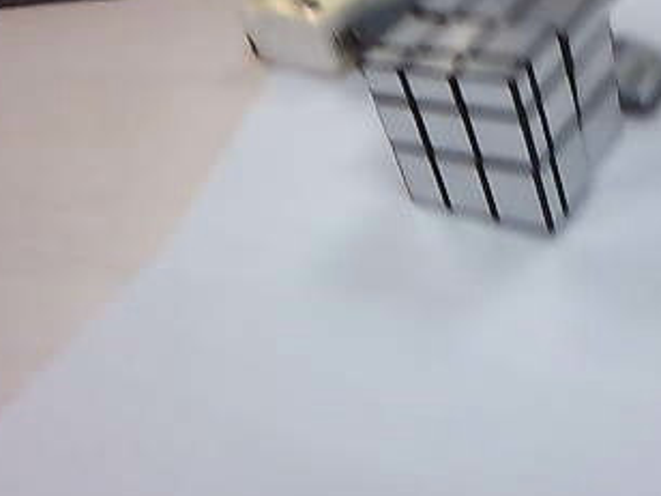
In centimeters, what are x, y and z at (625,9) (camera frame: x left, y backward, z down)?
(-12.1, -38.7, -9.8)

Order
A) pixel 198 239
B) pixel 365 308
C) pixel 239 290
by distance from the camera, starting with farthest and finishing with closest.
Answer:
pixel 198 239 > pixel 239 290 > pixel 365 308

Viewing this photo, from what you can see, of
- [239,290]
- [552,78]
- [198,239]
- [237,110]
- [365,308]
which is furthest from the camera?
[237,110]

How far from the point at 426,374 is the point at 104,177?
0.19m

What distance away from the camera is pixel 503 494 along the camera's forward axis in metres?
0.24

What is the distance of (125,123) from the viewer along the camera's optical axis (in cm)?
43.8

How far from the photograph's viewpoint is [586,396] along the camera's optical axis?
0.26m

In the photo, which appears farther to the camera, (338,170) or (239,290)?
(338,170)

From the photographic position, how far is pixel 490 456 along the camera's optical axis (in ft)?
0.82

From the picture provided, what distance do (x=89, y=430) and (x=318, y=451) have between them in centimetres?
7.5

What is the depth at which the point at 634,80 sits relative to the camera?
1.105 ft

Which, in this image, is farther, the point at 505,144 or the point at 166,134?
the point at 166,134

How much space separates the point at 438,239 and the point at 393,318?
0.115 feet

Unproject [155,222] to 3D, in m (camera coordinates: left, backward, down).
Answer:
(0.064, -0.375, -0.010)

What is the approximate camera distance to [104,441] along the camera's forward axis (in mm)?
300

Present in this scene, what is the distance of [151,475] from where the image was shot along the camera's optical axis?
28.4 centimetres

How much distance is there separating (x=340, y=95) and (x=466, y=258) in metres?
0.12

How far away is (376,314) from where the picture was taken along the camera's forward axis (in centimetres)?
30.2

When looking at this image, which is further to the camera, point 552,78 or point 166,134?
point 166,134

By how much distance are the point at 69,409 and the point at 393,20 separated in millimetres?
186

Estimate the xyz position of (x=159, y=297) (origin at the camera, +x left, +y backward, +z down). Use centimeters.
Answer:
(5.7, -34.1, 1.6)

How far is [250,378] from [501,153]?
0.10 m

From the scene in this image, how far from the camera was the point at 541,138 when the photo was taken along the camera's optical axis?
0.28m
